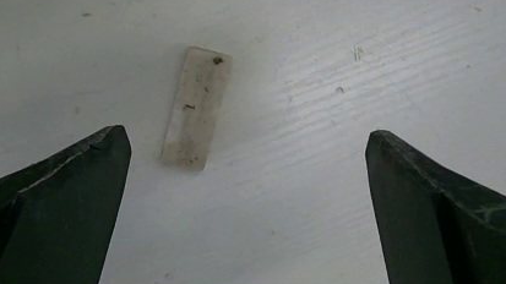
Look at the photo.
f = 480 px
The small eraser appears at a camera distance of 0.211 meters.
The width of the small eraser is 0.020 meters.
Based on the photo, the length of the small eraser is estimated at 0.053 meters.
